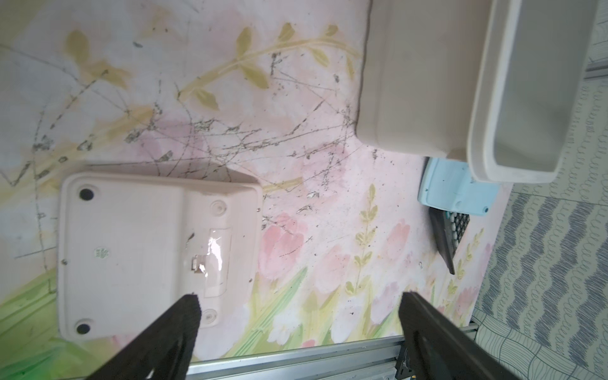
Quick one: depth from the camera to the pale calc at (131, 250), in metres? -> around 0.156 metres
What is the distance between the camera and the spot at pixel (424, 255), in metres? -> around 0.413 metres
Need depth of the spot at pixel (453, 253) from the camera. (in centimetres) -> around 41.7 centimetres
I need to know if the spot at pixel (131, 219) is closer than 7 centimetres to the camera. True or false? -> false
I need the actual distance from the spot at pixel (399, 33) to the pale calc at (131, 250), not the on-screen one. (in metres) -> around 0.291 metres
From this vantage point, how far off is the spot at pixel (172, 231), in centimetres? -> around 16.1 centimetres
